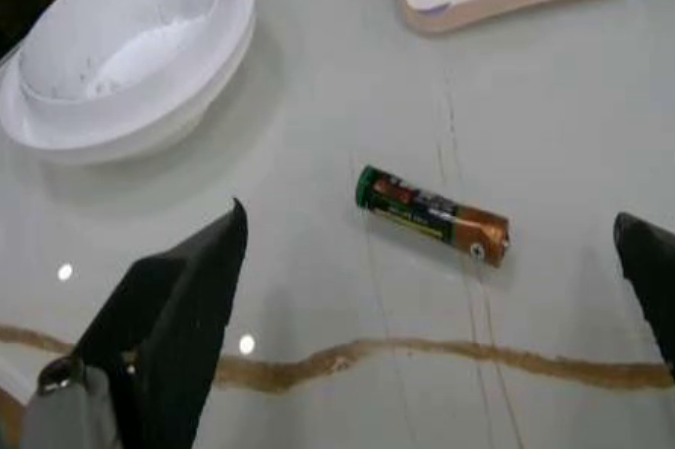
the small battery camera depth: 123 millimetres
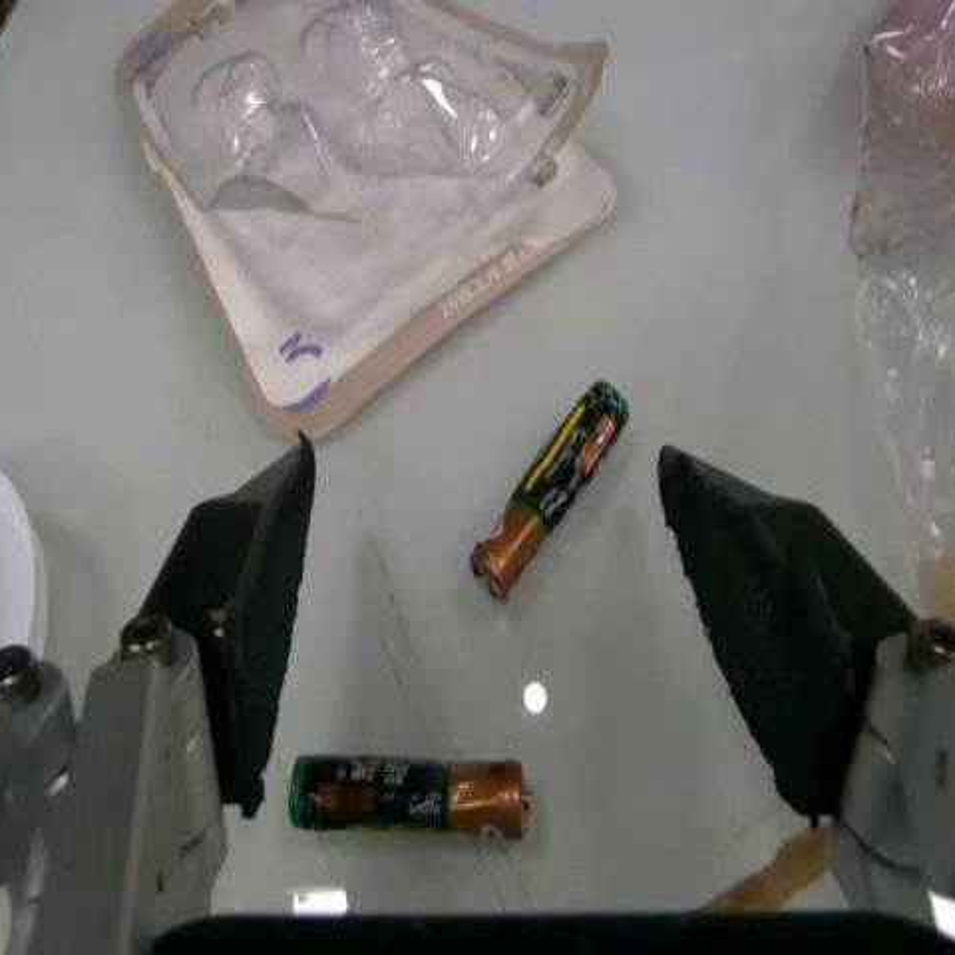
the small battery at pixel <335, 790> camera depth: 114 millimetres
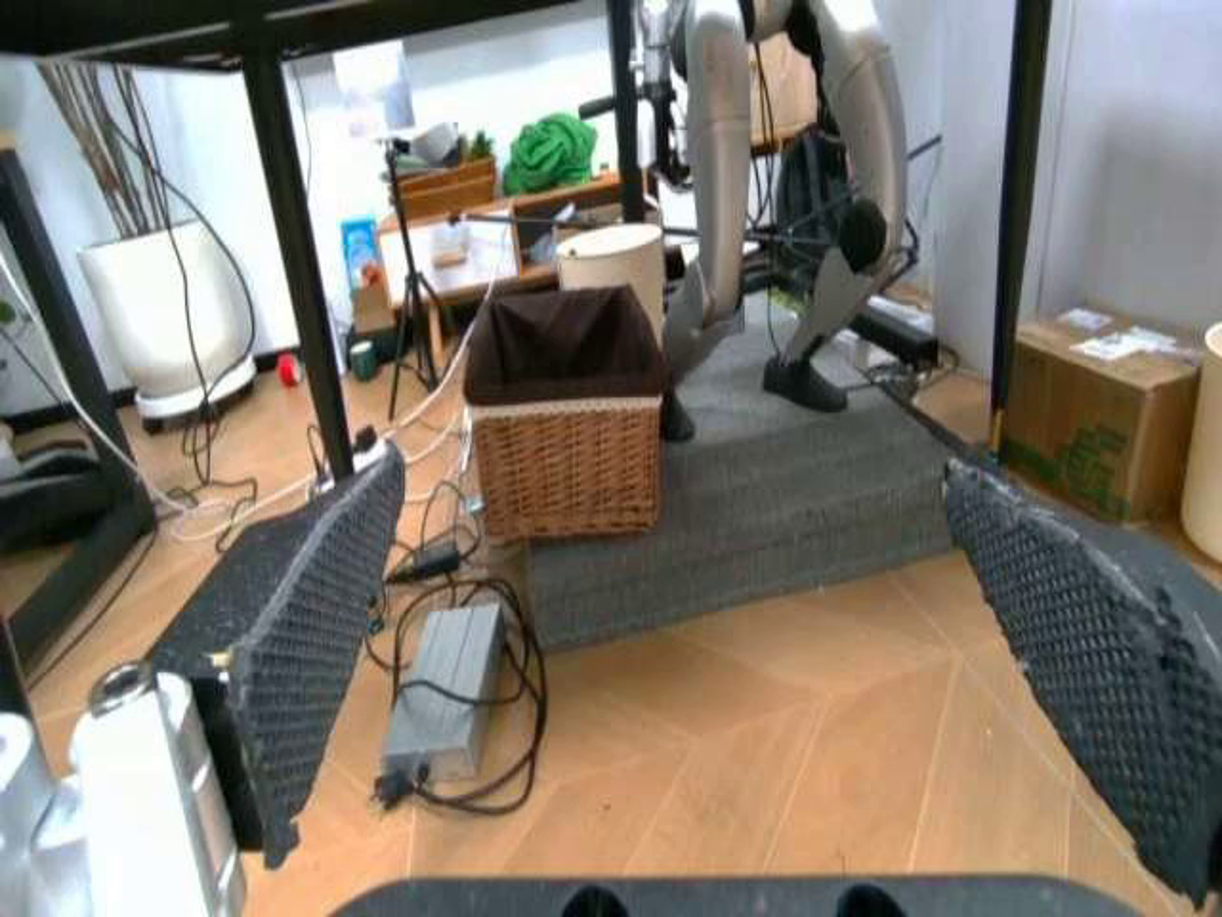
the woven wicker basket camera depth: 1002 millimetres
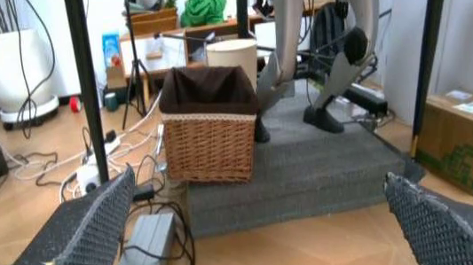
the woven wicker basket camera depth: 950 millimetres
